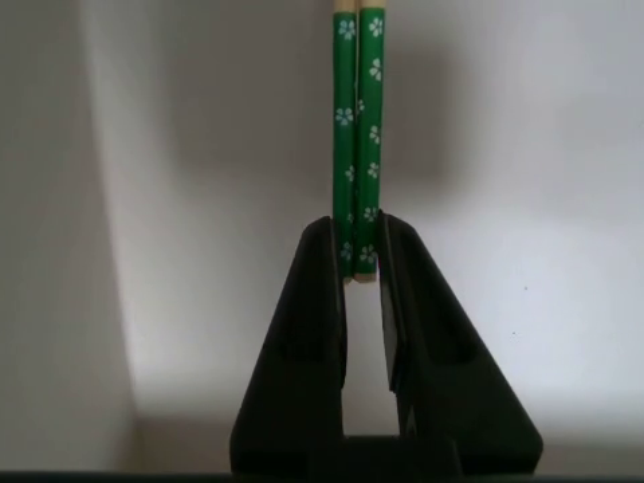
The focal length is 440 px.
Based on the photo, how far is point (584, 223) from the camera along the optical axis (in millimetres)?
179

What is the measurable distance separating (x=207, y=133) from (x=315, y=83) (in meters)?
0.05

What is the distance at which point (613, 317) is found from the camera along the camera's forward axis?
0.607ft

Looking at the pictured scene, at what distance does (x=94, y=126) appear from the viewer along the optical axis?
16.1 cm

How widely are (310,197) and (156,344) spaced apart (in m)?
0.09

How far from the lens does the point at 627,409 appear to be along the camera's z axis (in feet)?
0.66

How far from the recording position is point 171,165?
6.79 inches

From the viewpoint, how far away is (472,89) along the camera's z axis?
16.7 cm

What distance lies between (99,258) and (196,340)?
0.05 metres

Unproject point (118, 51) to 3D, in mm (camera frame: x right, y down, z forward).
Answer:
(-73, -69, 158)

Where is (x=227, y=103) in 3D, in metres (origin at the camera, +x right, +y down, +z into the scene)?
(-0.036, -0.052, 0.167)

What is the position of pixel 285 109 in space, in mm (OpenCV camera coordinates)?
(-14, -51, 168)

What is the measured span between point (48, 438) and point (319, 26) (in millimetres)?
170

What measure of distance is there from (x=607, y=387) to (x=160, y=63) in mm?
233

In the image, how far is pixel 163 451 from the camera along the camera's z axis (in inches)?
8.26

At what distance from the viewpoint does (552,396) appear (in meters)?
0.20

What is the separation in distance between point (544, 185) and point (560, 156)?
13 mm

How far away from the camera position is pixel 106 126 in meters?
0.16
